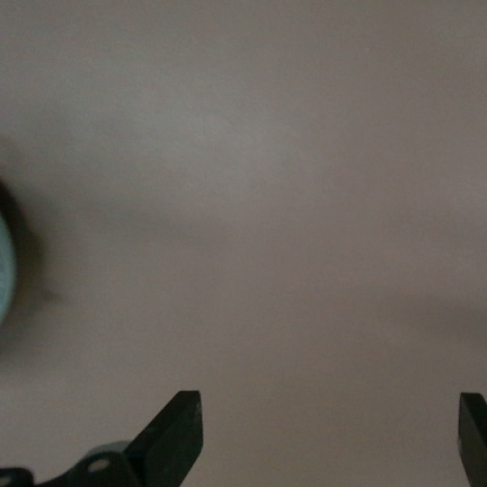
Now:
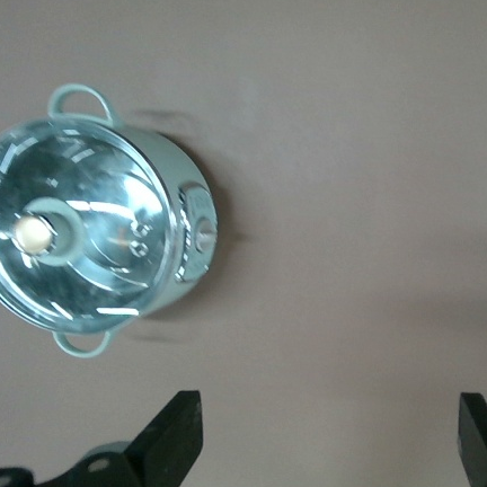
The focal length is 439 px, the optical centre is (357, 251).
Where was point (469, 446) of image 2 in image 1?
on the gripper
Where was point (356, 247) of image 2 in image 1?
[191, 332]
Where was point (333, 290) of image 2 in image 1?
[157, 377]
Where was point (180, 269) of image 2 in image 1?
out of view
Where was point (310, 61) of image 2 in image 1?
[162, 100]
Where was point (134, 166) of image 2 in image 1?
out of view
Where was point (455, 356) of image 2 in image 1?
[293, 476]
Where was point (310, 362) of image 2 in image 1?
hidden
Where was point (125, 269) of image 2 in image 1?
out of view
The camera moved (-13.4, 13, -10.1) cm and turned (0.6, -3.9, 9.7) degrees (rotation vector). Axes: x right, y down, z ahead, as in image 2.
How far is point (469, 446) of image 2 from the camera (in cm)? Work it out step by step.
In image 1: it moves with the camera, so can't triangulate
Depth ≈ 14.0 cm
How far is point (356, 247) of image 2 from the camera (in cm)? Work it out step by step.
In image 1: (191, 332)
Lens distortion: small
With the camera's turn undone = (191, 332) rotated by (-0.6, 3.9, -9.7) degrees = (240, 359)
Shift in x = 240 - 356 = -116 px
Pixels from centre = 240 - 357 = -117 px
Depth = (focal length · move right - pixels from centre · move ahead) / shift = (439 · (-13.4) - (-117) · (-10.1)) / (-116) = (-5882.6 - 1181.7) / (-116) = -7064.3 / (-116) = 60.9 cm
